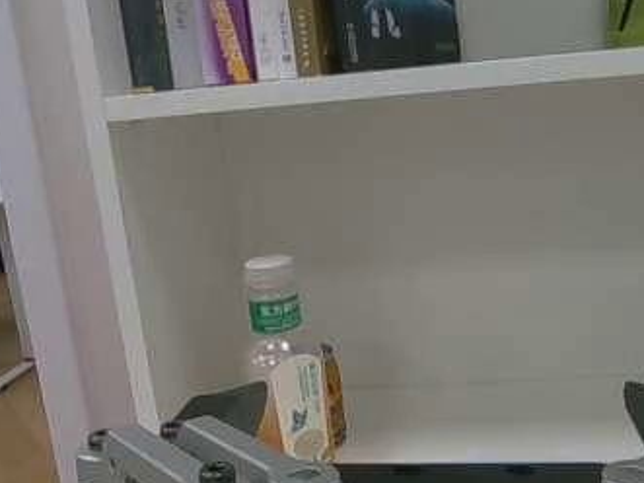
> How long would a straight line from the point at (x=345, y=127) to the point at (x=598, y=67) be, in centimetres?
40.3
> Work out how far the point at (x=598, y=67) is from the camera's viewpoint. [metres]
0.415
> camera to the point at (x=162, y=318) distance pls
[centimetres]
66.4
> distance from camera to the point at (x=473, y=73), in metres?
0.506
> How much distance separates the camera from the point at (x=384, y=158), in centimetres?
79.5
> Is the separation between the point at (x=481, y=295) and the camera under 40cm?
No
